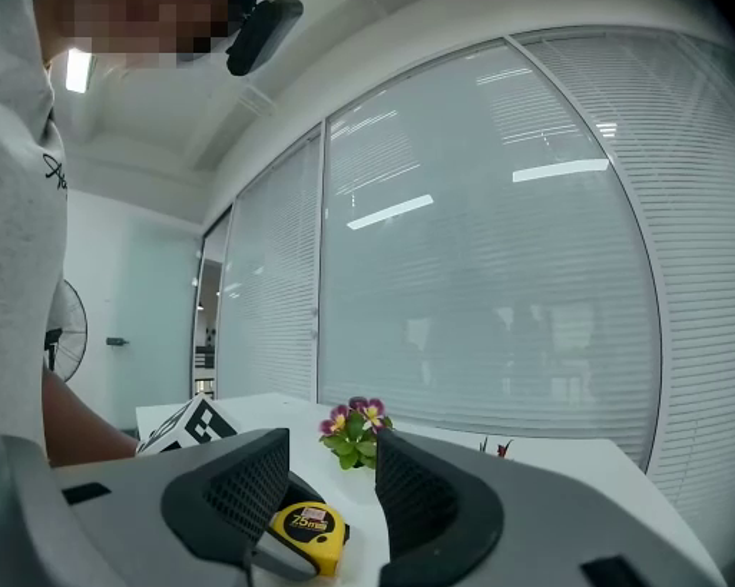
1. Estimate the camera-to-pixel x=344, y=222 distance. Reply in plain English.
Measured from the camera, pixel x=344, y=222 is 89.5 cm away.
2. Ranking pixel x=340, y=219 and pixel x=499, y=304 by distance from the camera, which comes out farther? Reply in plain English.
Between pixel x=340, y=219 and pixel x=499, y=304, the more distant from the lens is pixel x=340, y=219.
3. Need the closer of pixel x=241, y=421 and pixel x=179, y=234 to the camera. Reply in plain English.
Of pixel x=241, y=421 and pixel x=179, y=234, the camera is closer to pixel x=241, y=421.
